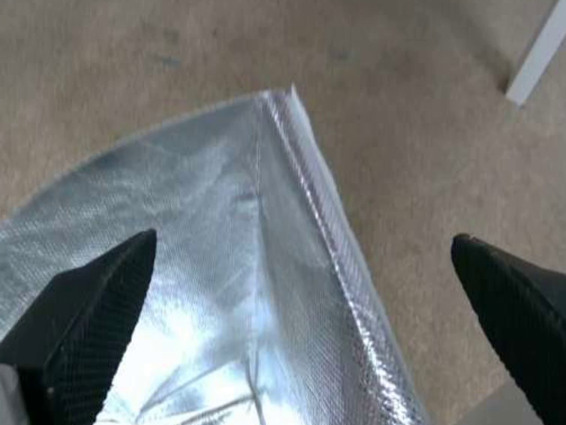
### I'm trying to tell which is farther from the camera, the spot at (430, 308) or the spot at (133, 39).
the spot at (133, 39)

### For the spot at (526, 351) and the spot at (398, 73), whose distance to the camera is larger?
the spot at (398, 73)

### Determine the distance from the spot at (526, 351) to the spot at (542, 170).
0.514 metres

### Distance from the spot at (133, 39) to the spot at (430, 345)?
0.523 metres

